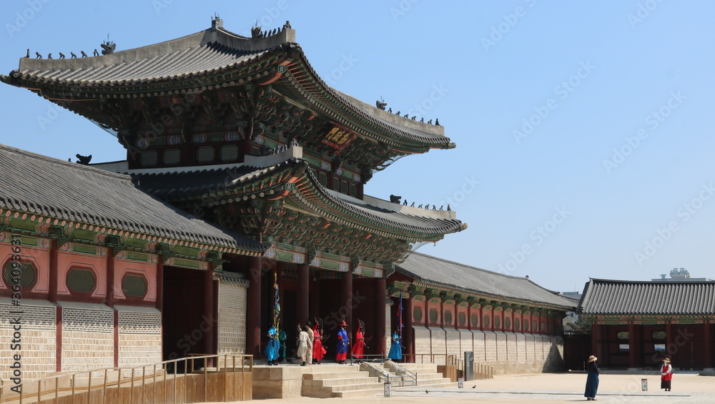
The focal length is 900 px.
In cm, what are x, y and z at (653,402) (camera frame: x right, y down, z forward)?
(832, 564, 2527)

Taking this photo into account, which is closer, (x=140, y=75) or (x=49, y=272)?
(x=49, y=272)

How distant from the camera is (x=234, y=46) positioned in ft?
99.2

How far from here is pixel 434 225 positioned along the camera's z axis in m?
37.8

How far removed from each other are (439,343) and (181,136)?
1945cm

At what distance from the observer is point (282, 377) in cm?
2564

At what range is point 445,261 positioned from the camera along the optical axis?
54625 mm

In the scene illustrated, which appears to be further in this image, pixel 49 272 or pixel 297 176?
pixel 297 176

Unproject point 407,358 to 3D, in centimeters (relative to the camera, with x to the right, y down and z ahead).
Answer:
(224, 707, 4066)

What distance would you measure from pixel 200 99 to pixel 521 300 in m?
28.9

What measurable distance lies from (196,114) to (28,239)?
9876 millimetres

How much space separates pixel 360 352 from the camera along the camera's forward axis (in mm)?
34219

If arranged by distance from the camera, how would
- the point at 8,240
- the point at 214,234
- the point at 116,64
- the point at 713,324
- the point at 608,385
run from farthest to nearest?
1. the point at 713,324
2. the point at 608,385
3. the point at 116,64
4. the point at 214,234
5. the point at 8,240

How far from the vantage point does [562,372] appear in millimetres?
57594

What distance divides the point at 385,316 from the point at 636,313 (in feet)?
76.3

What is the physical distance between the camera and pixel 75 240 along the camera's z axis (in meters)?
21.2

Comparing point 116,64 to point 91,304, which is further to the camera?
point 116,64

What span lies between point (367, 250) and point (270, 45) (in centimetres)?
977

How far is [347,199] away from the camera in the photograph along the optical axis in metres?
35.4

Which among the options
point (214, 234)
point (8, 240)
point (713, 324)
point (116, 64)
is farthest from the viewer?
point (713, 324)

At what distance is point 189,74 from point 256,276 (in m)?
6.44

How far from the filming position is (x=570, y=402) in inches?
1029

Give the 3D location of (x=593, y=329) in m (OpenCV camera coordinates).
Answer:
(14.52, 7.85, 55.50)
